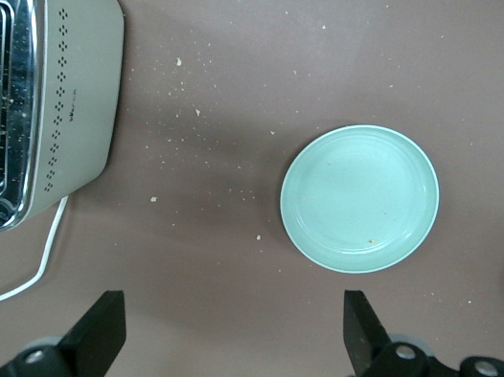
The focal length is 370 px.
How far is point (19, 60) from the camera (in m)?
0.285
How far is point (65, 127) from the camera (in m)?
0.348
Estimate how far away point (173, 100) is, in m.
0.470
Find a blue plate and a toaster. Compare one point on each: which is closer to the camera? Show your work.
Blue plate: at (361, 188), depth ≈ 48.1 cm
Toaster: at (37, 29), depth ≈ 28.3 cm
Compare the depths: 28.3 < 48.1
Answer: toaster
